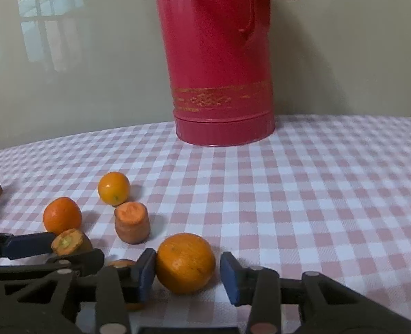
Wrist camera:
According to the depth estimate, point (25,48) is 434 mm from the camera.
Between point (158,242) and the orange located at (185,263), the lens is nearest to the orange located at (185,263).
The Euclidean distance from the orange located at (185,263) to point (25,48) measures 596 mm.
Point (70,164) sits 355 mm from the camera.
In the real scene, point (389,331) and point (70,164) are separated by 405 mm, point to point.
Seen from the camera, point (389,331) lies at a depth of 44 mm.
